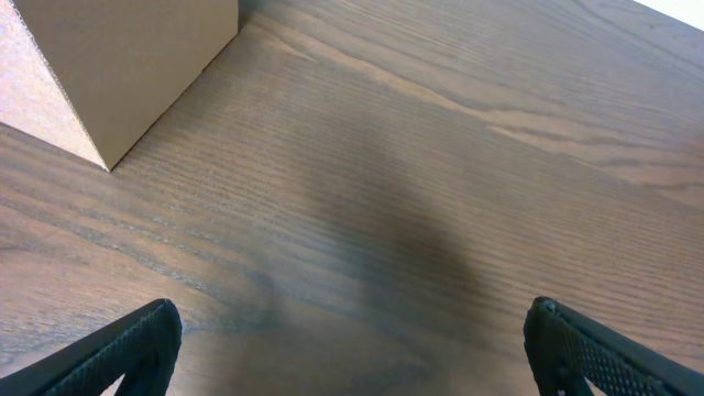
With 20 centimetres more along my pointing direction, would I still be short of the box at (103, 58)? No
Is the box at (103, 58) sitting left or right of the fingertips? Left
